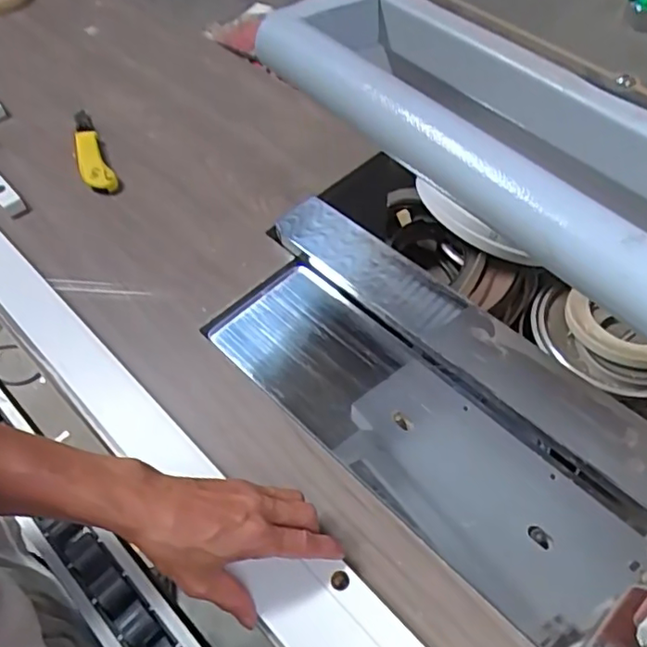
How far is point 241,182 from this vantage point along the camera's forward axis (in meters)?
0.770

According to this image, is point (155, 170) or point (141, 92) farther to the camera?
point (141, 92)

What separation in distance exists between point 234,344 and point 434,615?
1.008ft

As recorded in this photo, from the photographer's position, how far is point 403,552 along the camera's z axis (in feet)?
1.627

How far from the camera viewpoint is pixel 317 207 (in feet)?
2.277

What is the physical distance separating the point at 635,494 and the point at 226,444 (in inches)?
13.72

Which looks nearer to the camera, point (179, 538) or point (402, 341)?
point (179, 538)

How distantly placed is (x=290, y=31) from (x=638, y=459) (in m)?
0.430

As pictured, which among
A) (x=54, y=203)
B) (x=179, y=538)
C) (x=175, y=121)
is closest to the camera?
(x=179, y=538)

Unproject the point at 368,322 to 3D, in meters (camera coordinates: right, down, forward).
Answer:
(0.047, -0.001, 0.640)

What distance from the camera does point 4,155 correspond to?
79.0 cm

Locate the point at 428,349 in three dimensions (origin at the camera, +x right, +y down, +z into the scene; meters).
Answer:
(0.102, 0.026, 0.591)

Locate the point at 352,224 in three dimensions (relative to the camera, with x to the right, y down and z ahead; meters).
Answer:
(0.032, -0.109, 0.677)

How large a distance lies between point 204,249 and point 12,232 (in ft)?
0.753

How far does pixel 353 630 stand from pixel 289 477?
0.136 metres

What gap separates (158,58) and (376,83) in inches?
29.82

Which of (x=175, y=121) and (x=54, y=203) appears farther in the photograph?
(x=175, y=121)

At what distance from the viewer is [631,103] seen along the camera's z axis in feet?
0.920

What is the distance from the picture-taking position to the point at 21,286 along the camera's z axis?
2.128 ft

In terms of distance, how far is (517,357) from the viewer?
22.79 inches

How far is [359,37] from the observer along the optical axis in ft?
1.187

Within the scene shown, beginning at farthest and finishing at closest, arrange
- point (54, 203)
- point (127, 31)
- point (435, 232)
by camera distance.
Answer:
point (435, 232), point (127, 31), point (54, 203)

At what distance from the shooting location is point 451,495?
2.875ft
